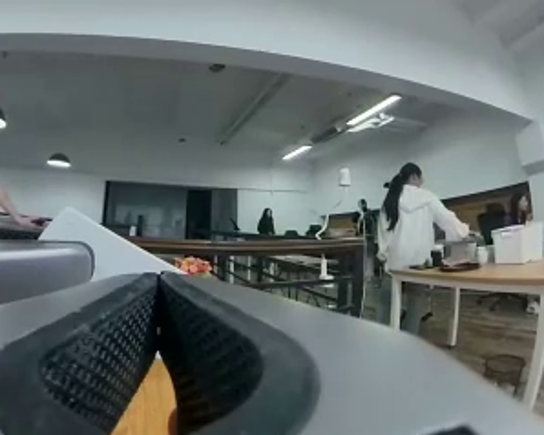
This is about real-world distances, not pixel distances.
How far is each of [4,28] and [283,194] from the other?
20.783 feet

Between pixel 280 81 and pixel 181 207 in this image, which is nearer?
pixel 280 81

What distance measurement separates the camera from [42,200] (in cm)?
424.5

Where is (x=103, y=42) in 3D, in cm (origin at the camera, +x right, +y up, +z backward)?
(-96.5, 103.6, -120.7)

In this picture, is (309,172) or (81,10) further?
(309,172)

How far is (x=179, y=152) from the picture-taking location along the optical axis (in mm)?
5551

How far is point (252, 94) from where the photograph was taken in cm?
459.4

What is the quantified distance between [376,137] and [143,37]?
17.871 feet

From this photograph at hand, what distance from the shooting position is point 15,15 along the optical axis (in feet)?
2.893

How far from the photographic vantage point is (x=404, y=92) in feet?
7.827

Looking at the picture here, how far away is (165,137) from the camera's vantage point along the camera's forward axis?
5373 mm

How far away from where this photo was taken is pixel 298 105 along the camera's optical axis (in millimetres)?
5056

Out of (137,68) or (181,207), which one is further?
(181,207)

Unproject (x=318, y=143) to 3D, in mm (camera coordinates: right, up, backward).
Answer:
(991, 1451, -5779)

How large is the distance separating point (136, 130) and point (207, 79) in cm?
220.3

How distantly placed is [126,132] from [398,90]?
492.1 centimetres

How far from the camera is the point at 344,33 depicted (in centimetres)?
193.4
